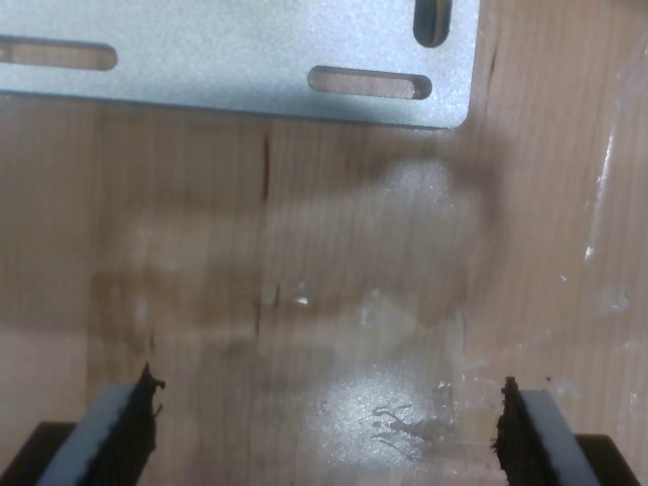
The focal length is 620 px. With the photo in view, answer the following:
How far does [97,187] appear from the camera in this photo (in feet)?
0.49

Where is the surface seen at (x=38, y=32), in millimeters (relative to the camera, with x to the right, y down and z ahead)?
(-62, -44, 132)

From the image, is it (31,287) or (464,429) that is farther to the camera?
(464,429)

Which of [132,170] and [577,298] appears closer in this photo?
[132,170]

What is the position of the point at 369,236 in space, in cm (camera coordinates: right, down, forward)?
(1.0, -0.1, 15.9)

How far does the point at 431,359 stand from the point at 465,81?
73 millimetres

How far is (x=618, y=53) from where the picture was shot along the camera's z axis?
0.15 metres

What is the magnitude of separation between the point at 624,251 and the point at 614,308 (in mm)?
16

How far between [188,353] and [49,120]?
0.215ft

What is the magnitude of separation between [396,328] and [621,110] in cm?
8.1

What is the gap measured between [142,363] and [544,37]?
12.9 centimetres

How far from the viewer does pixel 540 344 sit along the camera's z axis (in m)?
0.17

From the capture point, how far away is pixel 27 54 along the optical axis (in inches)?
5.34

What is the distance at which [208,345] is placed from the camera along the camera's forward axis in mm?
160

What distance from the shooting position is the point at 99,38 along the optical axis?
0.438ft

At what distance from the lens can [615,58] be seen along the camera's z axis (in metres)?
0.15

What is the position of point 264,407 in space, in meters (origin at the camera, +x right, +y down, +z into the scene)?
(-0.018, 0.044, 0.165)

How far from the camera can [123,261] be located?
0.501 ft

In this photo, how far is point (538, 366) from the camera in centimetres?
17.2

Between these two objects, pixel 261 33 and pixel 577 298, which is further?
pixel 577 298

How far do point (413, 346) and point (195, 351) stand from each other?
0.06m
